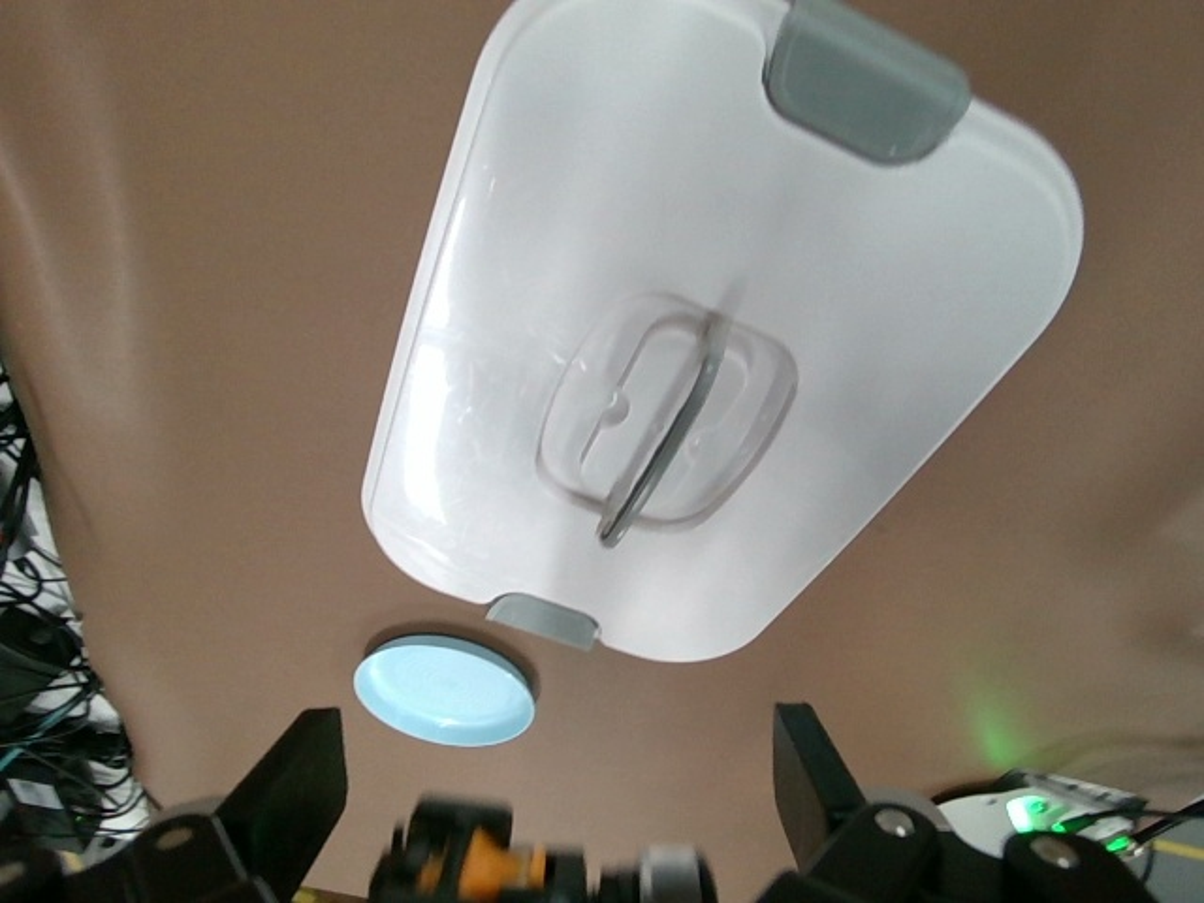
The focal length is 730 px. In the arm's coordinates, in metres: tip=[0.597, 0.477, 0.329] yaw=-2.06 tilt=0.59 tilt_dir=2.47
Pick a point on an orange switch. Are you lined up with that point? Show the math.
Orange switch: pixel (480, 870)
Where the gripper would land: (557, 719)
Error right in the image ≈ -0.010 m
Error up in the image ≈ -0.002 m
Image right, in the arm's axes = (cos(yaw), sin(yaw)) = (cos(-2.06), sin(-2.06)) = (-0.470, -0.883)
Image up, in the arm's axes = (-sin(yaw), cos(yaw)) = (0.883, -0.470)
Move = error right × image right + error up × image up = -0.010 × (-0.470, -0.883) + (-0.002) × (0.883, -0.470) = (0.003, 0.010) m
New position = tip + move = (0.597, 0.477) + (0.003, 0.010) = (0.600, 0.487) m
Length of the move = √(0.003² + 0.010²) = 0.010 m
Lined up (within 0.02 m)? 0.010 < 0.02, so yes
